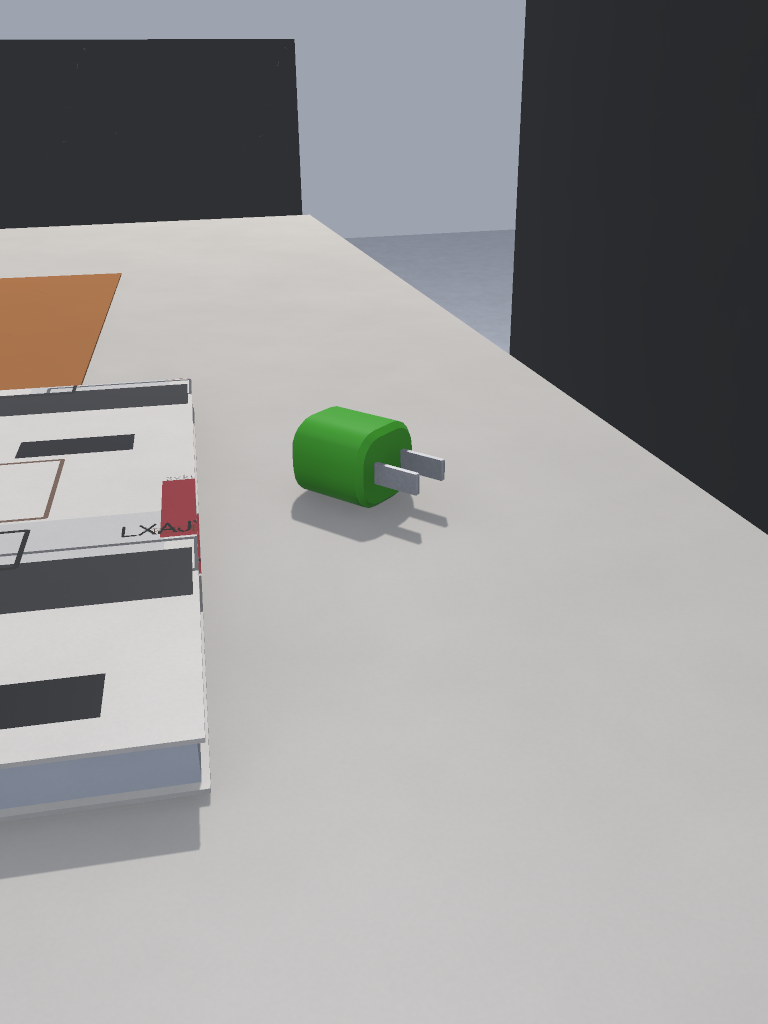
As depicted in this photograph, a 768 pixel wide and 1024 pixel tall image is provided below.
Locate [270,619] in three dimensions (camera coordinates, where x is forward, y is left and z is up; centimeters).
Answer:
(22.1, 2.6, -2.5)

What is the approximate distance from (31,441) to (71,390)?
0.168ft

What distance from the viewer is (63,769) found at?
161mm

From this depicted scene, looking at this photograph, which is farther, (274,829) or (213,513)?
(213,513)

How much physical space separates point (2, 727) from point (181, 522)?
83 mm

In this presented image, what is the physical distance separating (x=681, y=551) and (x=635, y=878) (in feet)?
0.39

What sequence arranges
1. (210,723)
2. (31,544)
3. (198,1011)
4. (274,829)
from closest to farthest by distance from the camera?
(198,1011), (274,829), (210,723), (31,544)

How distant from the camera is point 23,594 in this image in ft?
0.68

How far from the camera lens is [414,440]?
327 mm

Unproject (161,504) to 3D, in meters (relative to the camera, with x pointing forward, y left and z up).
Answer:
(0.249, 0.058, 0.002)

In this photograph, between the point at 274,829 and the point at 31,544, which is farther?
the point at 31,544

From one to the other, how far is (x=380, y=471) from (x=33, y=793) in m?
0.14

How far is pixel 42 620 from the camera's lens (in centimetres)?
19.7

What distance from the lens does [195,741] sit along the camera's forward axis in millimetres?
161

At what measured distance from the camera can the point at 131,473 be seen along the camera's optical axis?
268 mm

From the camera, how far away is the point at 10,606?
0.20 m

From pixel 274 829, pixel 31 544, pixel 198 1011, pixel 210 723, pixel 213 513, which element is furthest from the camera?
pixel 213 513

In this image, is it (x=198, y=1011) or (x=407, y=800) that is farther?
(x=407, y=800)

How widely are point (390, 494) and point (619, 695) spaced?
0.11 m

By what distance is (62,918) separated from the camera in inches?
5.65

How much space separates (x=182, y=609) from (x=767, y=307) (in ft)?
1.54

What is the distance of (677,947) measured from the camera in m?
0.14

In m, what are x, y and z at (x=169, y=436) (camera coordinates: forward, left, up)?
(0.295, 0.067, 0.023)
